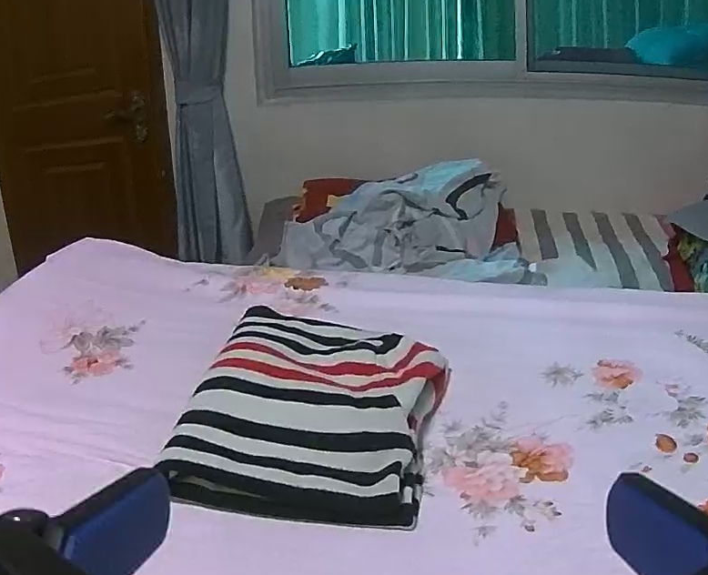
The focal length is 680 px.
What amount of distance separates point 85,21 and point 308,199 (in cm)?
114.8

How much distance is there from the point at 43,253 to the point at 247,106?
1.10m

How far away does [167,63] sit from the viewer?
222.6 centimetres

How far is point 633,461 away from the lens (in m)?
0.56

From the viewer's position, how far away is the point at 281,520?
0.52 metres

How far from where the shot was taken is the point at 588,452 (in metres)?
0.58

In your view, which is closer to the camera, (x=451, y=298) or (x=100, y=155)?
(x=451, y=298)

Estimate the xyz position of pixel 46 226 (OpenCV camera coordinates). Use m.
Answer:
(-1.265, -0.258, 2.582)

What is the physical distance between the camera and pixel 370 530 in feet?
1.67

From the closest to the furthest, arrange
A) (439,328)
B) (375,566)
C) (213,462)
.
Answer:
(375,566) → (213,462) → (439,328)

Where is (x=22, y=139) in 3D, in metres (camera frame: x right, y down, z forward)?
(-1.347, -0.608, 2.472)

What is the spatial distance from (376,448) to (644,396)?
0.30m

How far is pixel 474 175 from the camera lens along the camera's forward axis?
1869 millimetres

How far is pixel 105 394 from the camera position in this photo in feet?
2.29

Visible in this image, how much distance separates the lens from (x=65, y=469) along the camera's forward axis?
1.875ft

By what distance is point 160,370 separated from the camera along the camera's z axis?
2.435ft

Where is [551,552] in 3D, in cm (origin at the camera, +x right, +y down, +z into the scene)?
(14.9, 20.1, 47.1)

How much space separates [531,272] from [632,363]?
82.1 cm

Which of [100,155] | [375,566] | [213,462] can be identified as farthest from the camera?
[100,155]

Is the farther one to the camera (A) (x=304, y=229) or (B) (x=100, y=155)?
(B) (x=100, y=155)

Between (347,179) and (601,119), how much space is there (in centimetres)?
88.0

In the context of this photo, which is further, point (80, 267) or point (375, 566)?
point (80, 267)

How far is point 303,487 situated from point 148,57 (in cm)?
209.8
